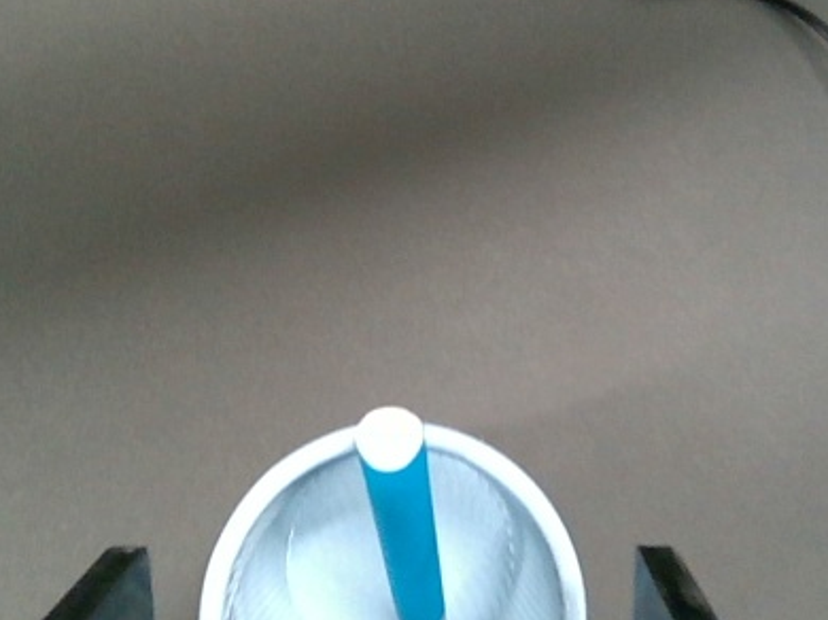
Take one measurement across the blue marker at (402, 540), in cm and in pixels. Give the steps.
Actual size ≈ 1.4 cm
Edge pixels: (380, 545), (436, 533)
Apparent size = sqrt((436 - 380)^2 + (545 - 533)^2) = 57 px
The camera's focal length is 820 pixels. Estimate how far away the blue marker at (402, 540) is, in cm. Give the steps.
Depth = focal length * actual size / apparent size = 820 * 1.4 / 57 = 20.1 cm
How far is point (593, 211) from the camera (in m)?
0.312
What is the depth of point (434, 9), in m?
0.324
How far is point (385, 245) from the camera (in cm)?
30.5
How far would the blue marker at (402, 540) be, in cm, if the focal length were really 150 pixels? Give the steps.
Depth = focal length * actual size / apparent size = 150 * 1.4 / 57 = 3.7 cm
